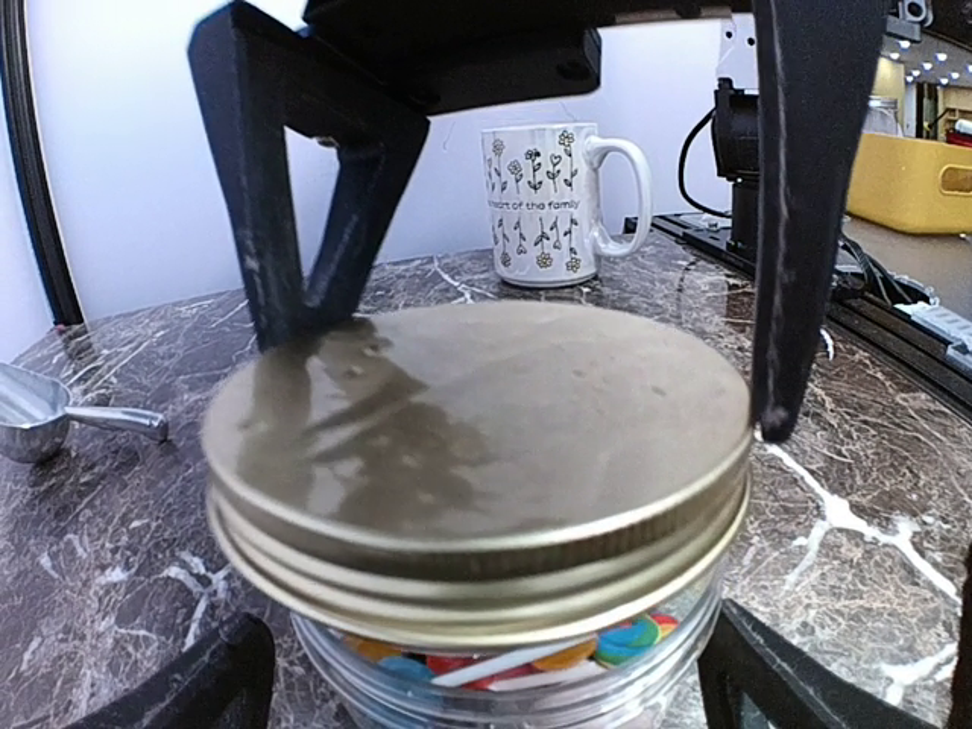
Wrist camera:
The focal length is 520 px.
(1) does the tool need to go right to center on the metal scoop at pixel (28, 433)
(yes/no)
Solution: no
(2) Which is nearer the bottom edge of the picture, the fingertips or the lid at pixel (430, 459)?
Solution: the fingertips
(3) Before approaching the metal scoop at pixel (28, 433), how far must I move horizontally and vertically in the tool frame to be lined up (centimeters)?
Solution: 24.0 cm to the left and 2.9 cm down
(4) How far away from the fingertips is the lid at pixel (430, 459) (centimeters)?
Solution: roughly 5.9 cm
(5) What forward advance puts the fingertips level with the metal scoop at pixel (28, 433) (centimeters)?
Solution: roughly 10.9 cm
